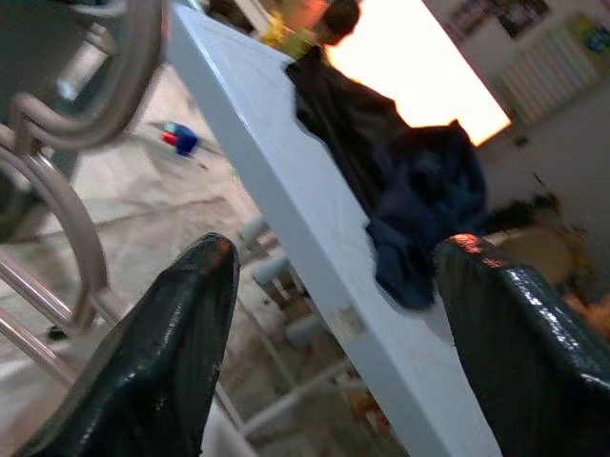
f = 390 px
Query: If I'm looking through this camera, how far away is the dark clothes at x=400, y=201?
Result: 487 mm
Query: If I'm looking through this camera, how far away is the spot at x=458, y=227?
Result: 495 mm
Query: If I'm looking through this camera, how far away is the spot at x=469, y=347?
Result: 85 mm
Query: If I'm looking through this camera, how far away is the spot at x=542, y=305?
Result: 66 mm
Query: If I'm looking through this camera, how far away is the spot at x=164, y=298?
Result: 69 mm
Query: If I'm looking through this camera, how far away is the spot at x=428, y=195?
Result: 496 mm
